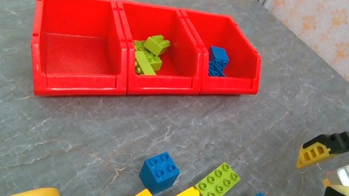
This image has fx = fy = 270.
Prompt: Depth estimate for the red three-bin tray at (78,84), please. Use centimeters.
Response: 36.3 centimeters

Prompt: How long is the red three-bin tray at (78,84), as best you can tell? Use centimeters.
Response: 36.0 centimeters

